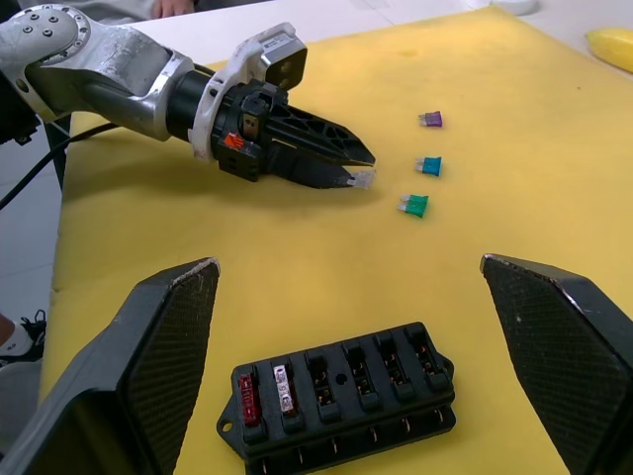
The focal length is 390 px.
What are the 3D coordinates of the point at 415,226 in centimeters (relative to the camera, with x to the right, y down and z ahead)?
(6.5, -0.6, 25.6)

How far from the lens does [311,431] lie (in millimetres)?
150

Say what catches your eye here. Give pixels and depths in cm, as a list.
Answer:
- fuse box (344, 407): 15.6 cm
- red fuse (247, 395): 15.6 cm
- pale fuse (284, 387): 15.8 cm
- purple fuse (428, 120): 33.1 cm

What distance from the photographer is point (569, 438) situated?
0.07 metres

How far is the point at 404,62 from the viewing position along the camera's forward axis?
41.0 cm

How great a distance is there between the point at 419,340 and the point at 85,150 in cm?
30.6

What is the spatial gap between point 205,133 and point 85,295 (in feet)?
0.40

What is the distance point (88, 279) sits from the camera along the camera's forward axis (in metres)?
0.24

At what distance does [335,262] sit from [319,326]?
0.141 ft

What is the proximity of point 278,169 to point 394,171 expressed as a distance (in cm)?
8.6

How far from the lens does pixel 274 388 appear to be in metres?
0.16

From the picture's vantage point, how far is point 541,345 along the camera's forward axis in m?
0.08

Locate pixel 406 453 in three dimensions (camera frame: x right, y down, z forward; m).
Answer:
(0.039, 0.096, 0.170)

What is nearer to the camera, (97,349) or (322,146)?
(97,349)

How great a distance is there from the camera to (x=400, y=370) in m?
0.17

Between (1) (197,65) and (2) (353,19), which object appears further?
(2) (353,19)

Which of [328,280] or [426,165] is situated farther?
[426,165]

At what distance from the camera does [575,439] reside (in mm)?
70
